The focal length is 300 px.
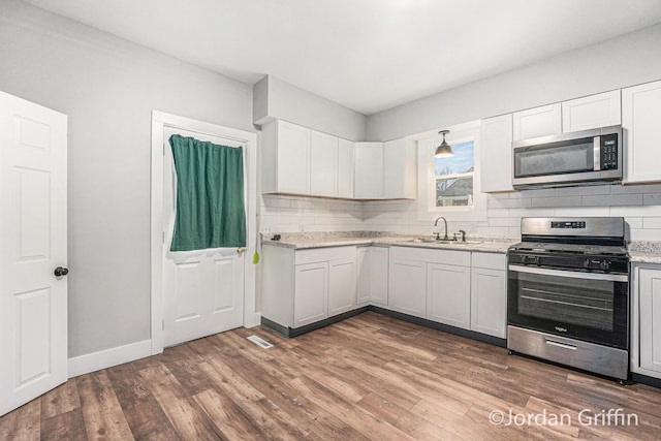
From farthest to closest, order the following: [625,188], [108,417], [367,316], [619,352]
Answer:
[367,316] → [625,188] → [619,352] → [108,417]

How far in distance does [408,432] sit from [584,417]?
3.70ft

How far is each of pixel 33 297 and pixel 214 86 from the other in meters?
2.42

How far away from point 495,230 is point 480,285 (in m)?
0.85

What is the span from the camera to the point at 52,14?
2295mm

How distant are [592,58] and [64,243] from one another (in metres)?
4.69

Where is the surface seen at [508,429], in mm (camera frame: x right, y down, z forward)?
(1043, 1221, 1752)

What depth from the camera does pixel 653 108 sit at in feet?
7.94

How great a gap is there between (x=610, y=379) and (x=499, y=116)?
2.54 m

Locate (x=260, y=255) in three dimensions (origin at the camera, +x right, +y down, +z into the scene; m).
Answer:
(-0.83, 0.42, 3.58)

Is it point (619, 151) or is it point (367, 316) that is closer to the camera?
point (619, 151)

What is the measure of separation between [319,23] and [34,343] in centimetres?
314

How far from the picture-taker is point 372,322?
141 inches

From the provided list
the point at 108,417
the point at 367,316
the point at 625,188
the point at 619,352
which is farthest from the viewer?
the point at 367,316

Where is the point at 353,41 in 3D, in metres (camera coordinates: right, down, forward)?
(0.21, -1.60, 2.68)

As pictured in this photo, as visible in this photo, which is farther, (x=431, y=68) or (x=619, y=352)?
(x=431, y=68)

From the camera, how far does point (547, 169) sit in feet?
9.27

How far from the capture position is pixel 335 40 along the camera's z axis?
2674 millimetres

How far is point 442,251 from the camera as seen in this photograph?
3.28 metres

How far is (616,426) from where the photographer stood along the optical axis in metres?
1.78

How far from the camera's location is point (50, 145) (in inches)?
84.5

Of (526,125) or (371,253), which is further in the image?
(371,253)

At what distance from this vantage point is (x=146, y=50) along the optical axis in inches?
108
